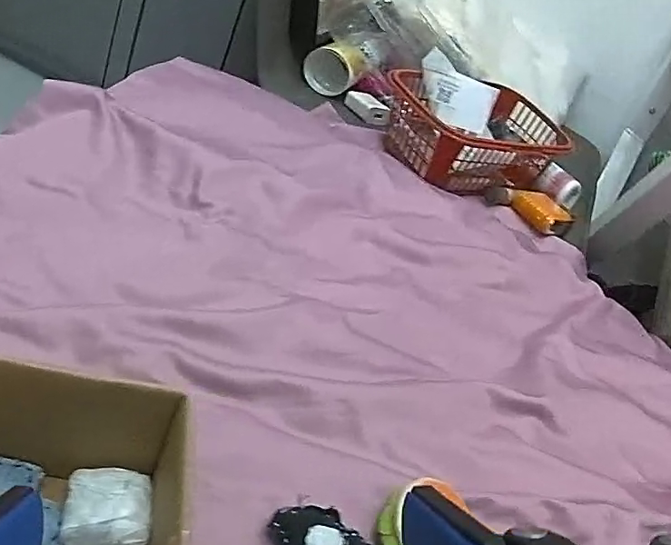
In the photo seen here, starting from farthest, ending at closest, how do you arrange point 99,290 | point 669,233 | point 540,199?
point 669,233, point 540,199, point 99,290

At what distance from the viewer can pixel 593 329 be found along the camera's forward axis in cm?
56.9

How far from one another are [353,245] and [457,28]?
1.429 feet

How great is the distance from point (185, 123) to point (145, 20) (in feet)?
2.653

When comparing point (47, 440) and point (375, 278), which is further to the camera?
point (375, 278)

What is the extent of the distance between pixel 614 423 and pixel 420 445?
0.185 m

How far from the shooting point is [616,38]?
938 mm

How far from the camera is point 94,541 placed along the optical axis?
10.75 inches

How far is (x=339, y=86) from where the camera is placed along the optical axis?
2.595 ft

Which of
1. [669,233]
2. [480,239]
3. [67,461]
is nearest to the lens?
[67,461]

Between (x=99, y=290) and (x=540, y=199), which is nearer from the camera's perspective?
(x=99, y=290)

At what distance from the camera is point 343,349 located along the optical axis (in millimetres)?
446

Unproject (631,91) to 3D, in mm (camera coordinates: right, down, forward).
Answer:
(471, -287, 968)

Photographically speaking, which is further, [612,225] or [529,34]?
[529,34]

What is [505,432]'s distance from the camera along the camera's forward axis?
0.447 m

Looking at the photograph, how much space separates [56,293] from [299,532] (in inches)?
8.19

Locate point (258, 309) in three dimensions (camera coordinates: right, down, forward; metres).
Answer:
(-0.051, 0.024, 0.443)

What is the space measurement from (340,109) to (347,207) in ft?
0.884

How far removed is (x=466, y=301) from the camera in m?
0.541

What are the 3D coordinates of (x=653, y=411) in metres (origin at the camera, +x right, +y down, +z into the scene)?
(0.273, 0.110, 0.521)

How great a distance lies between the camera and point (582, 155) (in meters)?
0.970

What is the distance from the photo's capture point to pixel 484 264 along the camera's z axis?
1.880ft

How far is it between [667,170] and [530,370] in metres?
0.297
